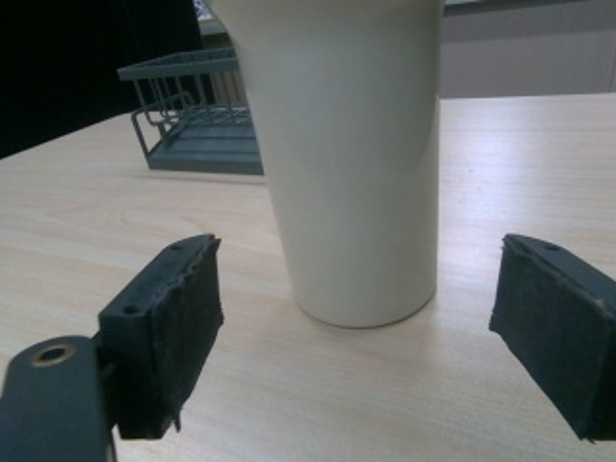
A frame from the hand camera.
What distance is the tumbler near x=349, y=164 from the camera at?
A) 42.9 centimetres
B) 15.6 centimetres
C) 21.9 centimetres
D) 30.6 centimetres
B

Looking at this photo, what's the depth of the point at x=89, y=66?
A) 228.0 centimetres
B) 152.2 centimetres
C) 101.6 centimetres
C

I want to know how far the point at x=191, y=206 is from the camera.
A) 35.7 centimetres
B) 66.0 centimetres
A

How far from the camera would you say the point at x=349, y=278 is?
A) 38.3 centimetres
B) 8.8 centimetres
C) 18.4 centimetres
C

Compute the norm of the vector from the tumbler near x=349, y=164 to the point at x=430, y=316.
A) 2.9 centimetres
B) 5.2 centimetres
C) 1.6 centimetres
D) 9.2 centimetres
D

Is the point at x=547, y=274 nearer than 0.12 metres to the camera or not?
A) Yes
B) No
A

